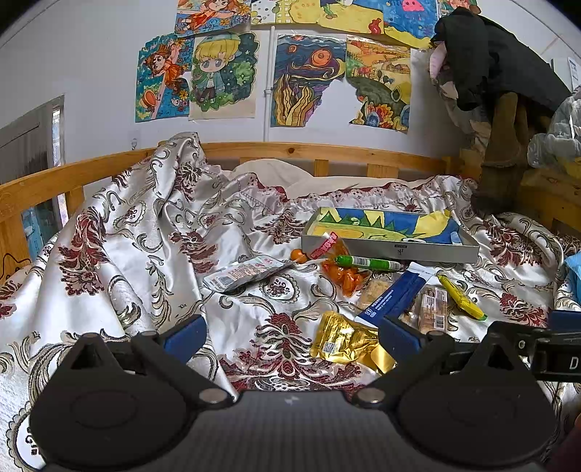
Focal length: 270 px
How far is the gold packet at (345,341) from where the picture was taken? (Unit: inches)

11.2 inches

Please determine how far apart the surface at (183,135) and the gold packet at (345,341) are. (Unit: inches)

29.6 inches

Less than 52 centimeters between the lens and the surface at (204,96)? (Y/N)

N

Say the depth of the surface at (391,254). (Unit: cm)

46.5 centimeters

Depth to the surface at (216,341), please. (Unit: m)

0.284 meters

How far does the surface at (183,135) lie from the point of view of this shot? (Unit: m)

0.728 meters

